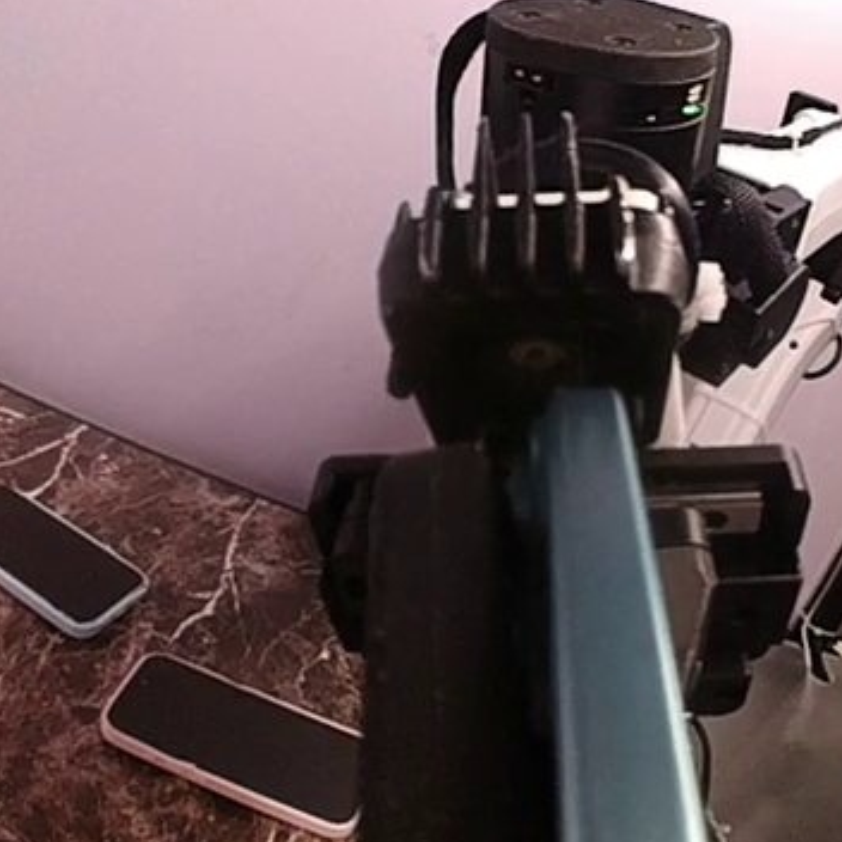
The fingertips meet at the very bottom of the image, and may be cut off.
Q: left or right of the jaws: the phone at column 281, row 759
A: Left.
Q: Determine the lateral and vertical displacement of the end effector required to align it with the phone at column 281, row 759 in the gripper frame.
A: Left: 5.7 in / down: 10.0 in.
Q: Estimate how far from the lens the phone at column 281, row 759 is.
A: Approx. 15.9 in.
